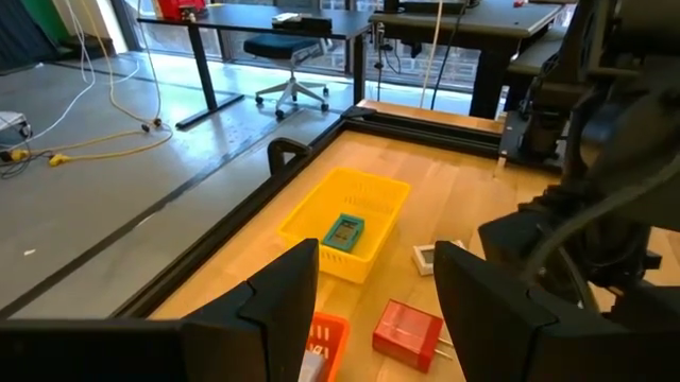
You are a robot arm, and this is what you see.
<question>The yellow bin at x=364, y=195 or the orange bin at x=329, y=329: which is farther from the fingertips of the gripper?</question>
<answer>The yellow bin</answer>
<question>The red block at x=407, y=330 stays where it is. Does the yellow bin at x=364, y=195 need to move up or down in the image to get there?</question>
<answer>Down</answer>
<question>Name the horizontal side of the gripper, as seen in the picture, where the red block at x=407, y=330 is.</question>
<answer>Right</answer>
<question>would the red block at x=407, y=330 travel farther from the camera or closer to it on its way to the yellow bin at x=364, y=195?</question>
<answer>Farther</answer>
